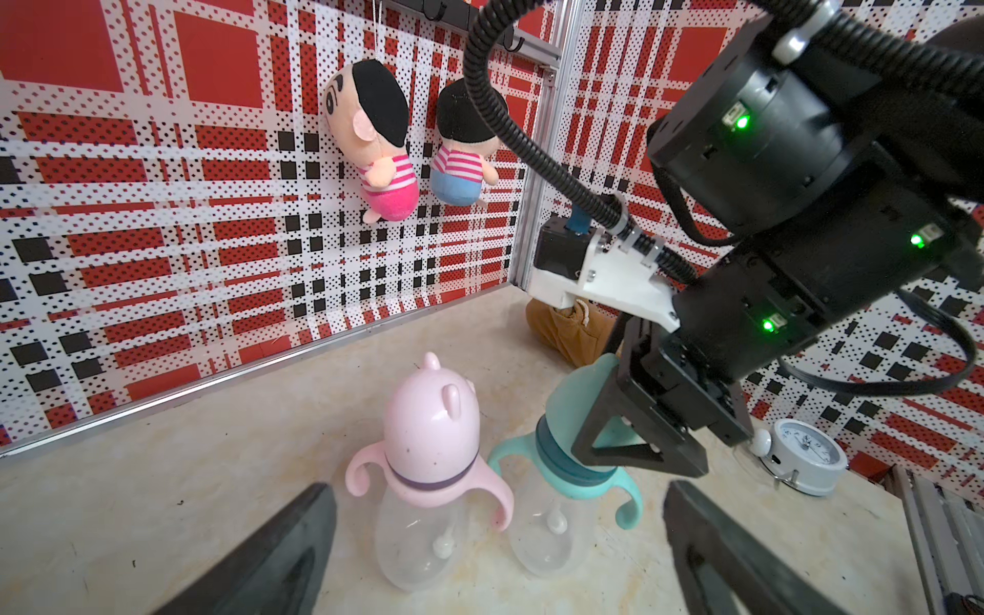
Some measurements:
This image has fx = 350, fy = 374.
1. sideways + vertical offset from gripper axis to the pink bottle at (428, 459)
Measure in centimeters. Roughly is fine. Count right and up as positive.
(-4, -9)
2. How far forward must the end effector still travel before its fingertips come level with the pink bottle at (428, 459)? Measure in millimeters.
91
